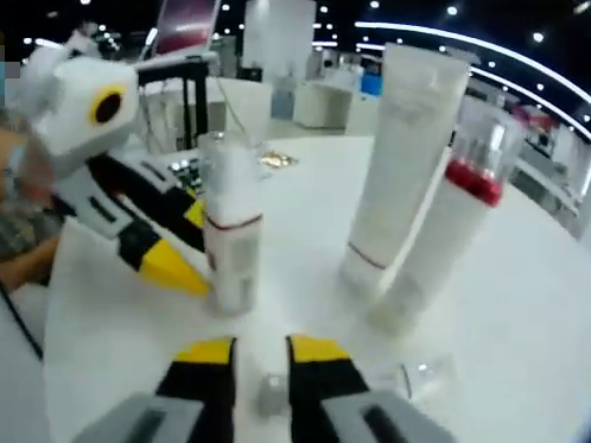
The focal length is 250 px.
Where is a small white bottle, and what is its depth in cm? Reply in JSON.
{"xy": [229, 171], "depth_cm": 10.6}
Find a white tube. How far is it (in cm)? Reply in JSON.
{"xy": [424, 82], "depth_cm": 10.4}
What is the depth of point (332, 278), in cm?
20.8
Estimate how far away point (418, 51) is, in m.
0.099
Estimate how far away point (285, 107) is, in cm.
368.2
